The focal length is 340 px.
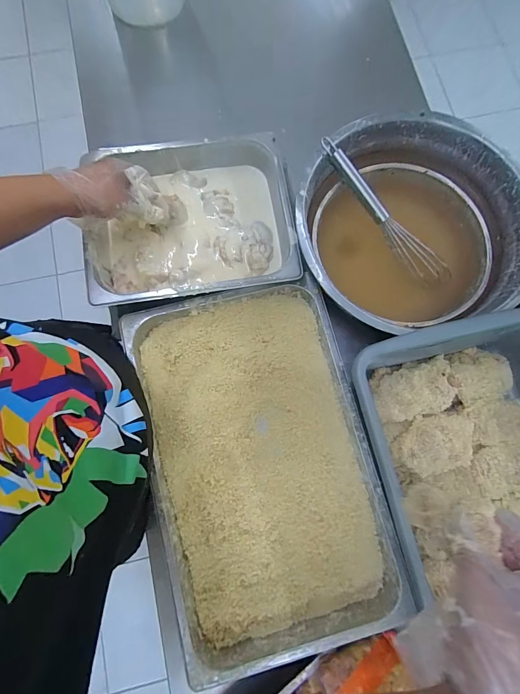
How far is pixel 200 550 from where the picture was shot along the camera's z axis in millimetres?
508

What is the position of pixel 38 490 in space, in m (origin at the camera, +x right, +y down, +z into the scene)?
(-0.148, 0.096, 0.225)

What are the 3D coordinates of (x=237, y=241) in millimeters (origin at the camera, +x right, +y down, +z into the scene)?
(-38, -177, 567)

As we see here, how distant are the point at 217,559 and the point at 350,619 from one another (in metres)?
0.21

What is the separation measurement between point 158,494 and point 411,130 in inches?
27.48

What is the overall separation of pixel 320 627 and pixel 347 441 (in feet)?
0.85

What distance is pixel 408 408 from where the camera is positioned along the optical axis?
0.52 meters

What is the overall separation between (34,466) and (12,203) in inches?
12.42

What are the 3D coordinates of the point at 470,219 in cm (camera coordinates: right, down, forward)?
(34.4, -20.8, 55.0)

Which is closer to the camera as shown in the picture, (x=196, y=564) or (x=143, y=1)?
(x=196, y=564)

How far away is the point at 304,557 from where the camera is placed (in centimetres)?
51.7

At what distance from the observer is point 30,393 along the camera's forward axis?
0.872ft

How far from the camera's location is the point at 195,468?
0.53 m

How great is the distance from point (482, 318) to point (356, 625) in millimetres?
458

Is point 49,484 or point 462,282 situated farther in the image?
point 462,282

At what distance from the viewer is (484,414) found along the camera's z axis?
0.53 metres

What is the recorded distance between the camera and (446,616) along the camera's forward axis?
255 millimetres

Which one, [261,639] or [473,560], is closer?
[473,560]

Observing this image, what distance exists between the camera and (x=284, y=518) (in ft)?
1.76

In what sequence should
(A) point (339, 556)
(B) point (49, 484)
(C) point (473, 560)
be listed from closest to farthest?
(B) point (49, 484), (C) point (473, 560), (A) point (339, 556)

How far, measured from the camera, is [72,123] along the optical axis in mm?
1578

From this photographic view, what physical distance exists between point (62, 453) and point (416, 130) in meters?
0.67

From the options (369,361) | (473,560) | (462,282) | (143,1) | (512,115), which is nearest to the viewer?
(473,560)
